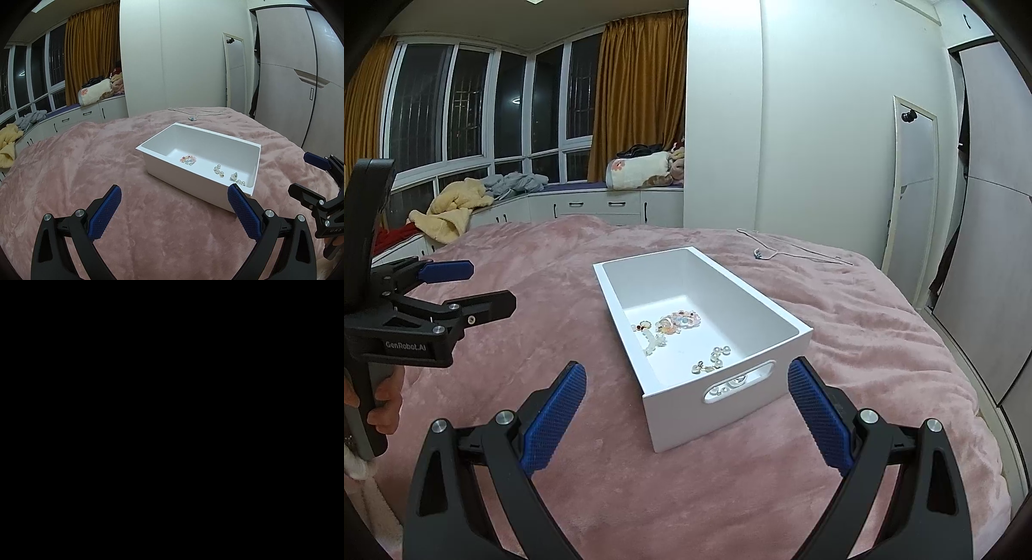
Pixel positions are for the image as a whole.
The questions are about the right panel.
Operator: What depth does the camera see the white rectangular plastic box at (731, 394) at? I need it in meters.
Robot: 0.238m.
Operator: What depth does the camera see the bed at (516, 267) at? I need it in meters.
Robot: 0.534m.
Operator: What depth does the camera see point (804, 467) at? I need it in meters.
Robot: 0.196m.
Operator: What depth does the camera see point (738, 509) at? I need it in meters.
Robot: 0.171m.
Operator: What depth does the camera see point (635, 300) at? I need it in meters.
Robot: 0.480m.
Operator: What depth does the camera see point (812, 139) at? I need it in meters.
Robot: 1.112m.
